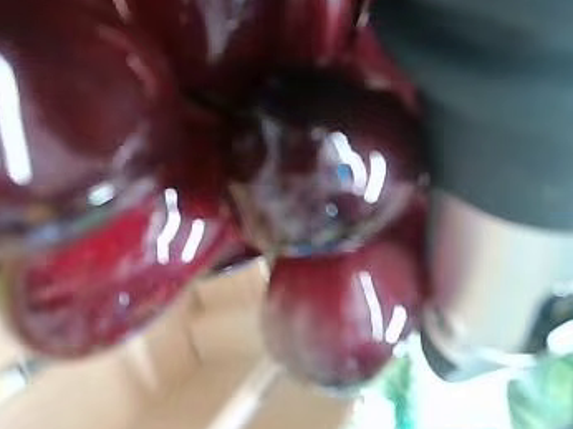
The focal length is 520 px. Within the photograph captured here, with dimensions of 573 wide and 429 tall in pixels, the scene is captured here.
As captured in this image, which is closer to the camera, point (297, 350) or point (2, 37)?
point (2, 37)

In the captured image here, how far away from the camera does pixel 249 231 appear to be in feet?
0.25

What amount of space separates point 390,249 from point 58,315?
5.3 cm

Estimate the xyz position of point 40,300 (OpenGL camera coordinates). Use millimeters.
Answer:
(-35, -12, -72)

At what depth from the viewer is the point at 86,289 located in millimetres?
73

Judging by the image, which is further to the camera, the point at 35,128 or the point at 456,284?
the point at 456,284

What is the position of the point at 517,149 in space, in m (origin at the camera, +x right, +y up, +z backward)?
(0.027, 0.008, -0.064)

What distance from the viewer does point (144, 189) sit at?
0.06 metres

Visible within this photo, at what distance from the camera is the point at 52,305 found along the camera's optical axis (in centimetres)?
7.2

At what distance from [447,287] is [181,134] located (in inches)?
2.01

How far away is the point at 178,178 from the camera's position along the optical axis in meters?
0.07

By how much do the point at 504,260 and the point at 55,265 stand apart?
65 mm

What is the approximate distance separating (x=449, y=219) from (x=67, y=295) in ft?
0.19

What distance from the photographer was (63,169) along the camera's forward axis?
5.6cm

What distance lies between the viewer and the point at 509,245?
0.08m

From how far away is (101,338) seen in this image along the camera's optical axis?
0.08m

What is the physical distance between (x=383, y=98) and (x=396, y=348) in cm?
4.6

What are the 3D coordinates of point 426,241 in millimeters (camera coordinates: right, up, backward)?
(23, -4, -90)

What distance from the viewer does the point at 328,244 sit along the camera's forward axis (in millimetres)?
75

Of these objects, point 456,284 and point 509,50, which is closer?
point 509,50

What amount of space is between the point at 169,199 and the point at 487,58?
1.73 inches
